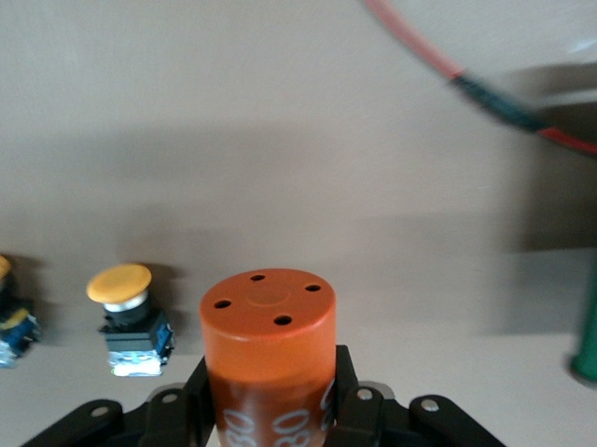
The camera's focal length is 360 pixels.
### What's the depth to the orange cylinder at x=269, y=349? Use centimeters. Leave out the unit.
10.6

### Checking: how far is the surface at x=32, y=125 from my camera right now? Use centimeters. Leave out the unit.
21.9

### What is the true 3D distance from the orange cylinder at x=269, y=349 to the surface at x=354, y=130? Use centimeters. Leave out the unit.
15.2

### Distance, the surface at x=423, y=146 to the surface at x=189, y=67? Use centimeters. Leave out the unit.
14.5

### Determine the distance from the surface at x=265, y=246 to the surface at x=553, y=218. Use centimeters. Leave out the unit.
19.2

### I want to know how far the surface at x=553, y=218 is from the camera. Use centimeters. Leave out the unit.
23.5

### How far is the surface at x=265, y=246 from where the picture was taken? Use centimeters. Leave out the unit.
24.8

